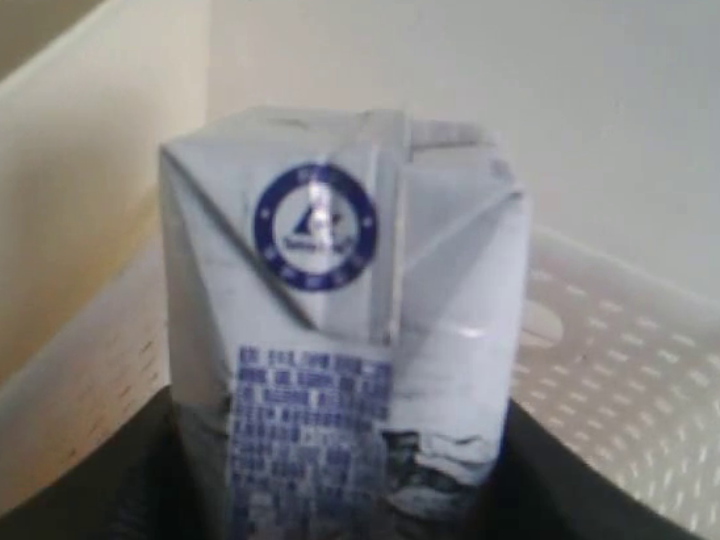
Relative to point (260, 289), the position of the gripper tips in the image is lower.
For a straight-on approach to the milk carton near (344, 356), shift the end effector 0.0 centimeters right and 3.5 centimeters up.
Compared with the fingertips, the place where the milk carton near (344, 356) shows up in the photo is higher.
